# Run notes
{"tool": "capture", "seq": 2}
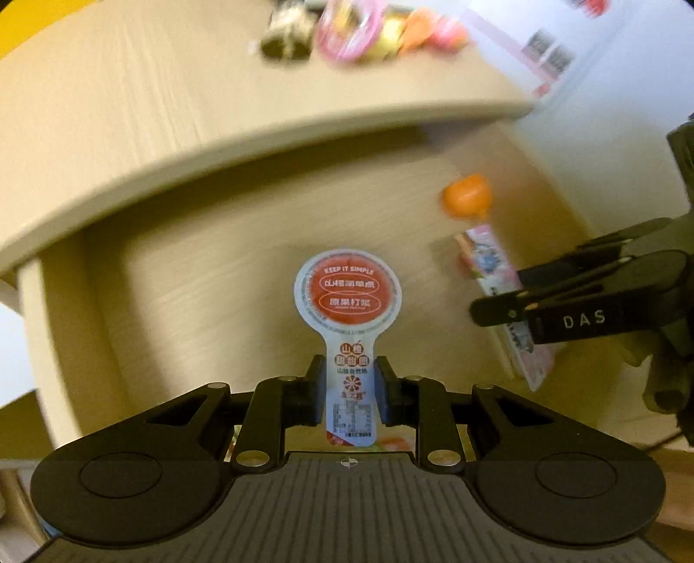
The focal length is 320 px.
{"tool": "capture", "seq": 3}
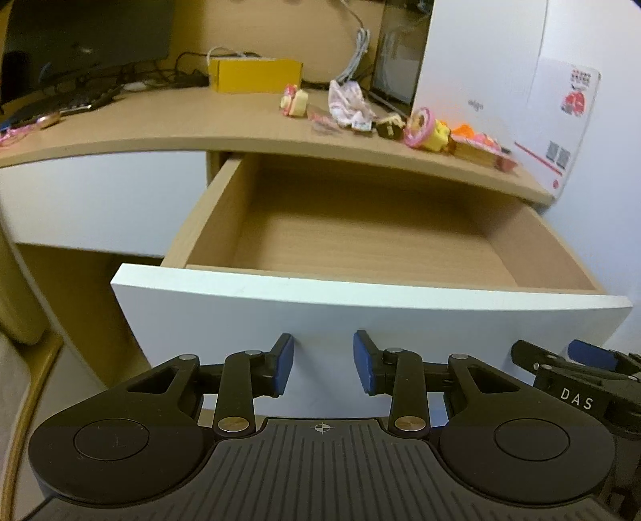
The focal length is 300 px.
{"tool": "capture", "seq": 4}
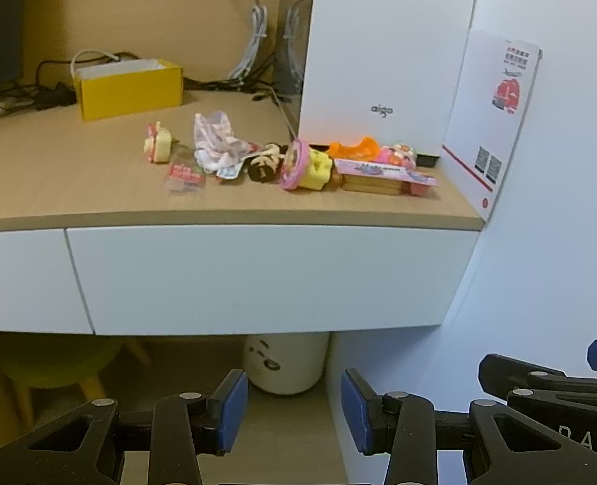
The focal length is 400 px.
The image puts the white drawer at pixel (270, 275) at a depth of 16.9 inches.
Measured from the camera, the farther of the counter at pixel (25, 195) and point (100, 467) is the counter at pixel (25, 195).
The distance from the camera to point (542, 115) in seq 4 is 13.0 inches.
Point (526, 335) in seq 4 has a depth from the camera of 14.2 inches.
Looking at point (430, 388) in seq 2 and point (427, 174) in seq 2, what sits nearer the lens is point (430, 388) in seq 2.
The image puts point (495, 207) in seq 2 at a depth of 10.8 inches.
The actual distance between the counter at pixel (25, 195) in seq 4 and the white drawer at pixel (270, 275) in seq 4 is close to 11.8 inches.
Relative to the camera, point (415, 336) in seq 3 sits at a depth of 5.7 inches.
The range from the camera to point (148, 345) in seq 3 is 5.9 inches.
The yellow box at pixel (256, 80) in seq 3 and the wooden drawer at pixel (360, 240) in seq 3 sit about 17.1 inches from each other.
